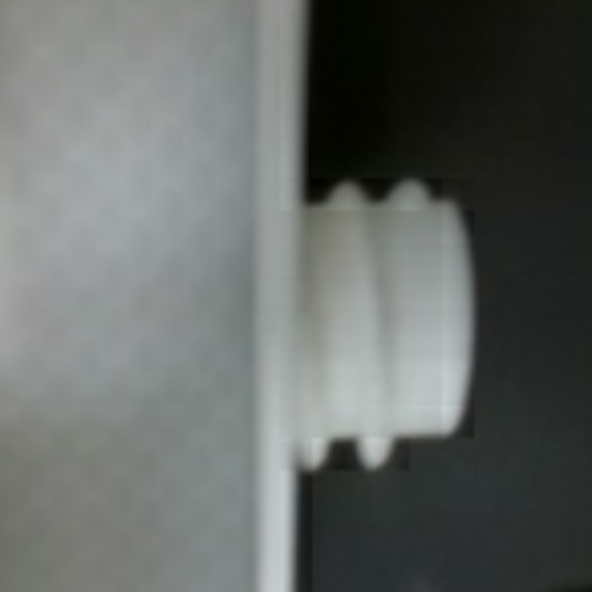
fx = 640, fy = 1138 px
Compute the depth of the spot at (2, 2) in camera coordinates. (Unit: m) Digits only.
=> 0.114
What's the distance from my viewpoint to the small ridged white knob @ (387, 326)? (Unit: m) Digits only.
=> 0.095
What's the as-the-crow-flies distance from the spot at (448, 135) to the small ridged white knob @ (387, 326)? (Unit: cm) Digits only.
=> 4.2
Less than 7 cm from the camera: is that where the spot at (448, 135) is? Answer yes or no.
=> No.
